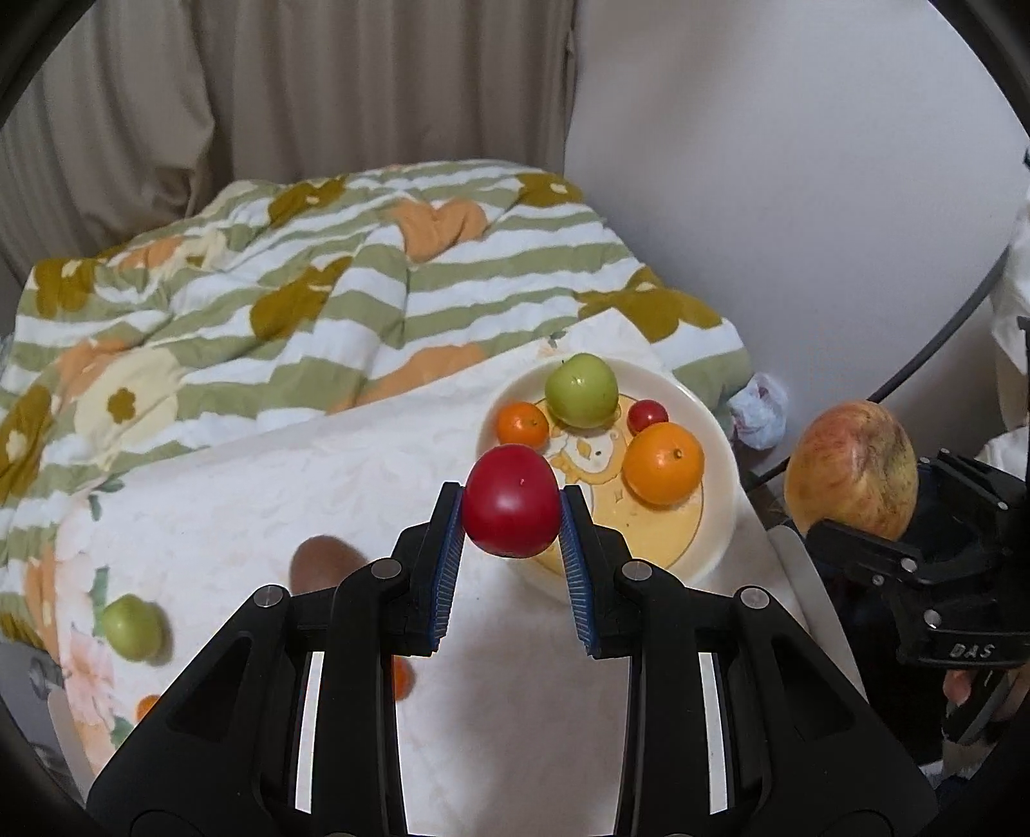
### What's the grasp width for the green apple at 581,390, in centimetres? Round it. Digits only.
6

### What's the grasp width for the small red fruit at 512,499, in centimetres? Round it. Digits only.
3

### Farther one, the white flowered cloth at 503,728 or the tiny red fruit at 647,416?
tiny red fruit

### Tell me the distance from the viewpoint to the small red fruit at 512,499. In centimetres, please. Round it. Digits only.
10

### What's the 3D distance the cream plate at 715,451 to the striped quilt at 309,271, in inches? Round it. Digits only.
28

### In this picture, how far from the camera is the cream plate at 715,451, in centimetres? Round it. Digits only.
28

